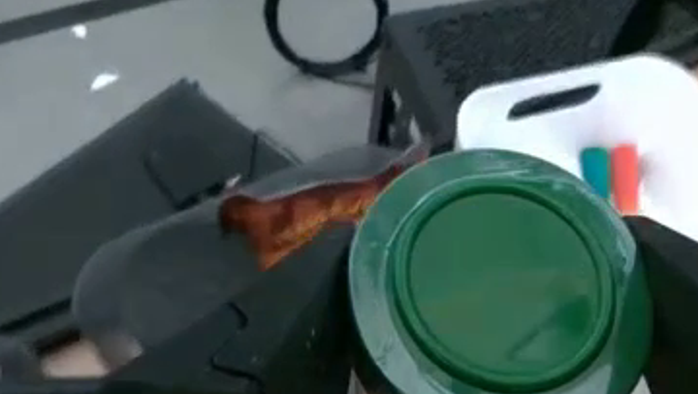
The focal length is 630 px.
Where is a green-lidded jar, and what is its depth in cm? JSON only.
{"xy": [493, 284], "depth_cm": 8.9}
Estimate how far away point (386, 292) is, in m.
0.088
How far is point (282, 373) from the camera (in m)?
0.064
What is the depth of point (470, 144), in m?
0.308
